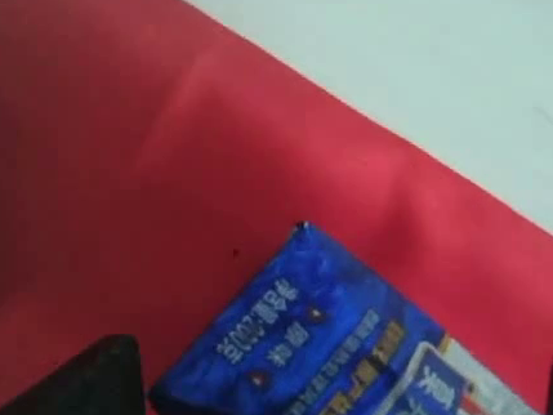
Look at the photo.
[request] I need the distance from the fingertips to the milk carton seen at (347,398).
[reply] Around 0.2 in to the milk carton seen at (347,398).
